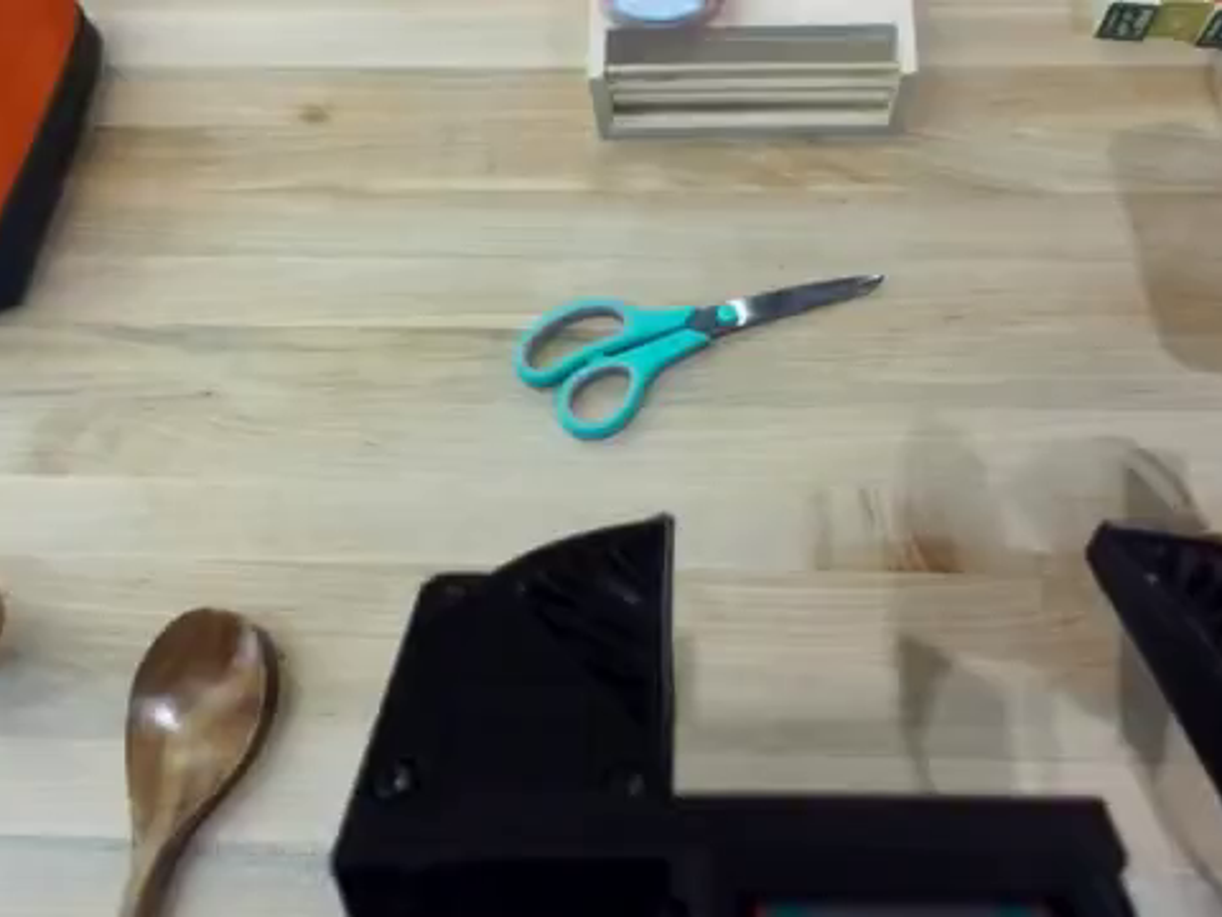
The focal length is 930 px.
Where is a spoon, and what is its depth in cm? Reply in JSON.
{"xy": [207, 673], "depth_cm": 45.2}
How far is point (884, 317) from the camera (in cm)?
52.3
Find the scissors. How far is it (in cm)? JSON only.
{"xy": [660, 334], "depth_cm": 51.4}
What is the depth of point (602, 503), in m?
0.493
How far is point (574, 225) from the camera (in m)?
0.549
